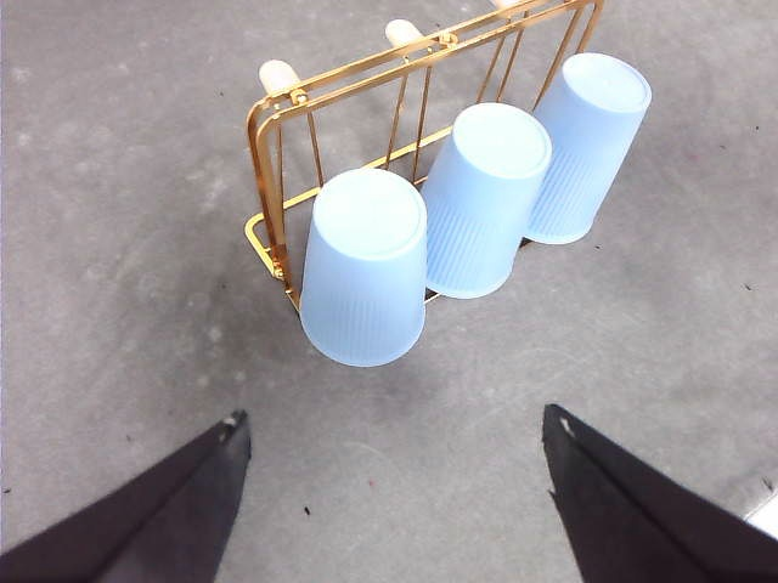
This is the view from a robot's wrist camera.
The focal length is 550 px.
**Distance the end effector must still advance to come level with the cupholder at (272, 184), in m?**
Roughly 0.202 m.

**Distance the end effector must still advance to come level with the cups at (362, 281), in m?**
Roughly 0.134 m.

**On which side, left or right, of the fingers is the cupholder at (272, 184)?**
Should be left.

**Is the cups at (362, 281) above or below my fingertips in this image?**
In the image, the cups at (362, 281) is above the fingertips.

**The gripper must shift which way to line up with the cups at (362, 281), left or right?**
It's left for the cups at (362, 281).

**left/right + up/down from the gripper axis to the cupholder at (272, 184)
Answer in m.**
Shift 0.070 m left and 0.020 m up.

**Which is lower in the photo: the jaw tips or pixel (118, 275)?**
In the photo, the jaw tips appear lower than pixel (118, 275).

